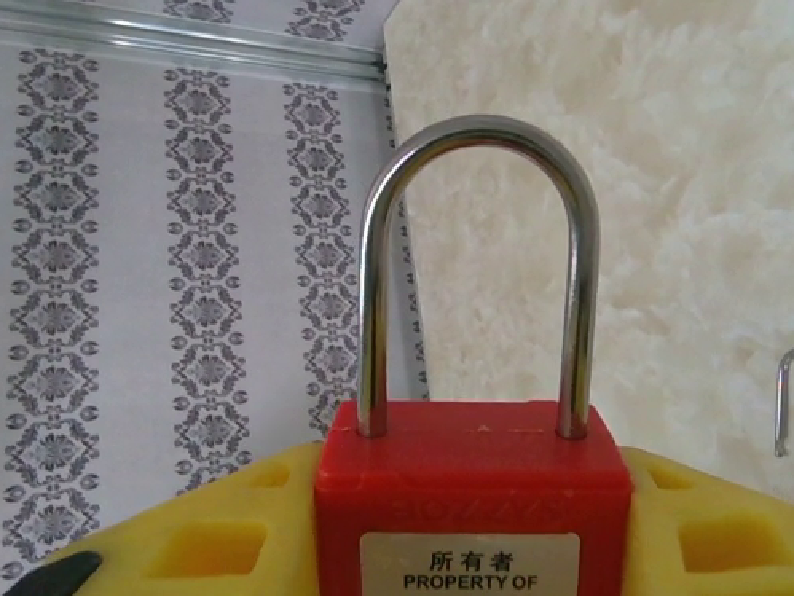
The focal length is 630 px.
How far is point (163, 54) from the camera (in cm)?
68.8
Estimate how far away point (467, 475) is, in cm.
7.5
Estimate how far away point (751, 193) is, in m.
0.33
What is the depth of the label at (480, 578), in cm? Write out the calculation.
Real size ≈ 2.6 cm
Opposite edges: (362, 578), (576, 578)
Size in the image = 576 - 362 = 214 px
Depth = focal length * real size / size in the image = 630 * 2.6 / 214 = 7.7 cm
